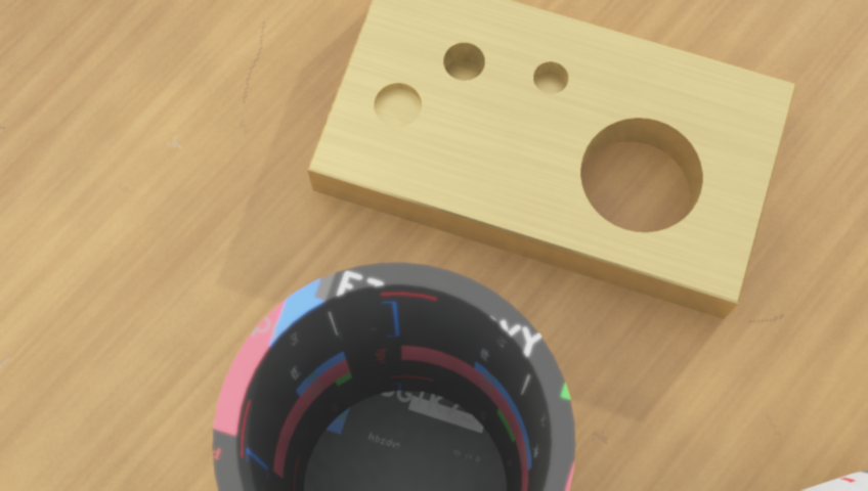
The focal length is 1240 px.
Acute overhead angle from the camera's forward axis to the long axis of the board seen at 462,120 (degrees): 72
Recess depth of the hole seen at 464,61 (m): 0.010
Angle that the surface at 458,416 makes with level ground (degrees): 0
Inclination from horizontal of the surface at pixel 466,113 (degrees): 0
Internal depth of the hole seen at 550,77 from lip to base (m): 0.006
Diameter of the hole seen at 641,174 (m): 0.030
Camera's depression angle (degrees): 73
